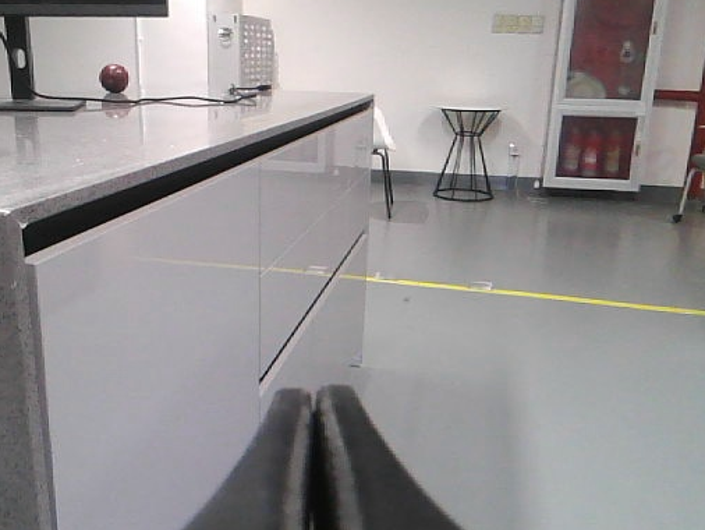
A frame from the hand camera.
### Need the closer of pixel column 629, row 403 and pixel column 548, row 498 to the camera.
Pixel column 548, row 498.

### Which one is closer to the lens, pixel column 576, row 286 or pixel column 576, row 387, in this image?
Pixel column 576, row 387.

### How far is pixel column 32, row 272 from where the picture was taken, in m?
0.53m.

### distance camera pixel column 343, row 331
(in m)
2.05m.

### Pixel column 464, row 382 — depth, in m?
2.42m.

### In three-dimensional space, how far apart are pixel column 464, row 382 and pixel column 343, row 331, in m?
0.60m.

